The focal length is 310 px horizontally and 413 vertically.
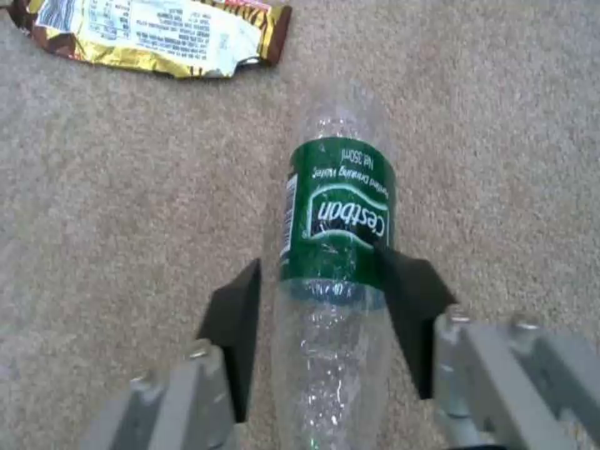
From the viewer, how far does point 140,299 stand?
0.617ft

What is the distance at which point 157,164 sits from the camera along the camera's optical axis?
210 mm

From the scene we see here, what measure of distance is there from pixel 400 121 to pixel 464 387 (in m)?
0.173

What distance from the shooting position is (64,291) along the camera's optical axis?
0.189 meters

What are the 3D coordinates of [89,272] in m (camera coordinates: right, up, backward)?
(-0.133, -0.024, -0.192)

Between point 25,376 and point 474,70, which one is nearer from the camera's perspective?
point 25,376

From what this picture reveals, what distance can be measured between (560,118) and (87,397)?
0.341 metres

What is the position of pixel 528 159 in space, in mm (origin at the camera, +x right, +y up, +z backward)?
(159, 33, -213)

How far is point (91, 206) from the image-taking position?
0.202 m

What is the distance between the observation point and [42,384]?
0.176 metres

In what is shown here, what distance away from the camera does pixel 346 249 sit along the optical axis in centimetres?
11.8

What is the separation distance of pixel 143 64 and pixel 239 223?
0.117 metres

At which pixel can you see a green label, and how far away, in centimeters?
[338, 212], 12.1 centimeters

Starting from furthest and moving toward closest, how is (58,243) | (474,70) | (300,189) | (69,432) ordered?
(474,70), (58,243), (69,432), (300,189)

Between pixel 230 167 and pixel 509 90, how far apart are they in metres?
0.209

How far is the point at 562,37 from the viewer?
239 mm

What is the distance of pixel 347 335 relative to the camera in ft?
0.375

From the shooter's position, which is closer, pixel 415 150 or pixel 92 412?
pixel 92 412
